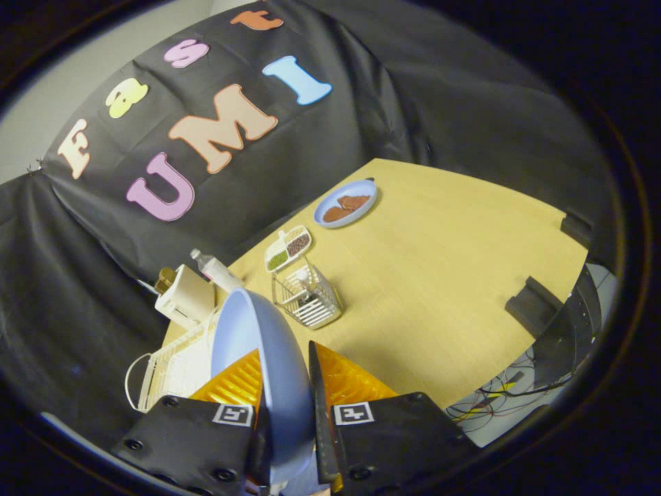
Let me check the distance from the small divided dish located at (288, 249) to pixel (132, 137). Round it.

The estimated distance from pixel (132, 137) to the small divided dish located at (288, 249) is 89 centimetres.

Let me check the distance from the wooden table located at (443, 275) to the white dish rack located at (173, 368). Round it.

The estimated distance from the white dish rack located at (173, 368) to the wooden table located at (443, 275) is 73 centimetres.

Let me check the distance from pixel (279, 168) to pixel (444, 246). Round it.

The estimated distance from pixel (444, 246) to pixel (279, 168) is 71 centimetres.

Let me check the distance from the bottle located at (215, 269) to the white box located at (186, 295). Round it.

The estimated distance from the white box located at (186, 295) to the bottle located at (215, 269) is 13 centimetres.

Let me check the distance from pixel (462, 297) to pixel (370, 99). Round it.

The estimated distance from pixel (370, 99) to pixel (462, 297) is 88 centimetres.

